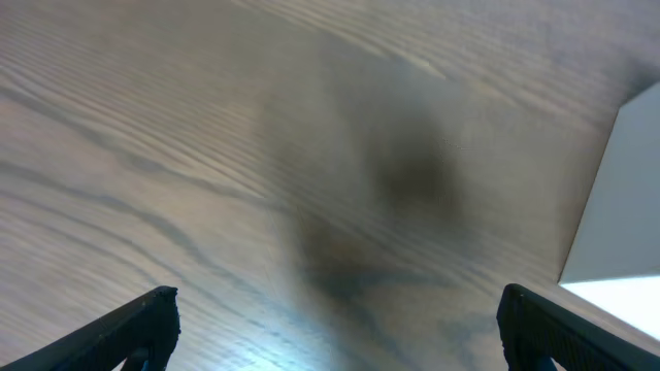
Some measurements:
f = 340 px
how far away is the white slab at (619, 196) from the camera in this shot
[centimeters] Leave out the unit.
24.8
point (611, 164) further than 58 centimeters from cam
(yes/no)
no
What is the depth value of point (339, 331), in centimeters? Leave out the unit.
24.9
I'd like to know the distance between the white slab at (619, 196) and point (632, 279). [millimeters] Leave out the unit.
80
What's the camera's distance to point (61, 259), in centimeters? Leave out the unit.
26.1
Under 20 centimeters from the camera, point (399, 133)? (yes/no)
no
